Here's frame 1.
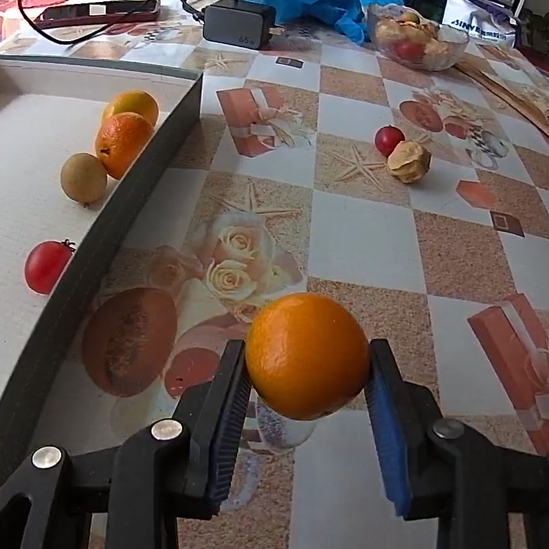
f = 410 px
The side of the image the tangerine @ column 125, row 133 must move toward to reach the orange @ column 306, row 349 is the right.
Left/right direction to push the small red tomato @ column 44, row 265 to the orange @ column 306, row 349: right.
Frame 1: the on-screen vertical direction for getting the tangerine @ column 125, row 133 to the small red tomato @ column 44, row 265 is down
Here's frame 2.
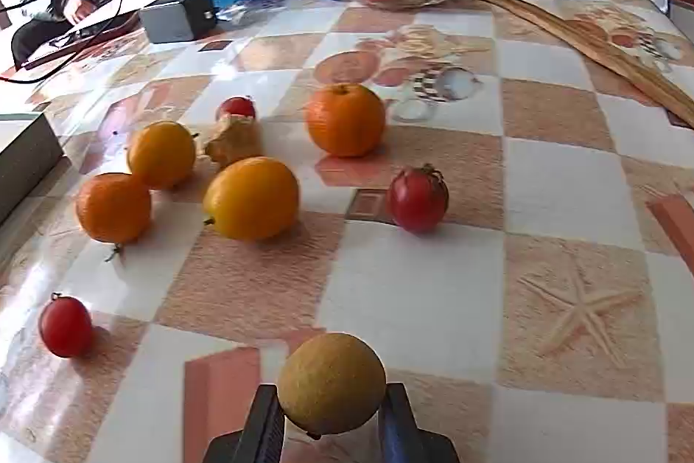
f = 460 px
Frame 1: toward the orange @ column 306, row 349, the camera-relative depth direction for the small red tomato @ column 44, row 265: closer
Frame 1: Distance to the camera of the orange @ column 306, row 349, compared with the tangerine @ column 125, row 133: closer.
